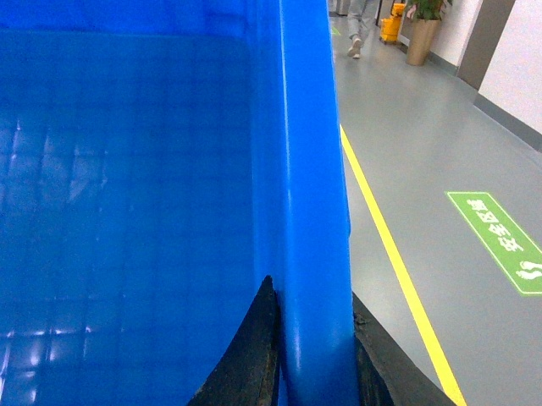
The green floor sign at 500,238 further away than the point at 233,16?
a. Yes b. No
a. Yes
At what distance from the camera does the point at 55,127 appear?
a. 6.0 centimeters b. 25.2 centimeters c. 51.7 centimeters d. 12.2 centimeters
b. 25.2 centimeters
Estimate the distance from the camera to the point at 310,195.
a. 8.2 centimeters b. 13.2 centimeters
a. 8.2 centimeters
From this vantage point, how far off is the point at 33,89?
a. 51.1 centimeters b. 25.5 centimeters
b. 25.5 centimeters
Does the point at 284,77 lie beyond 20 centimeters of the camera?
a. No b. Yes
a. No
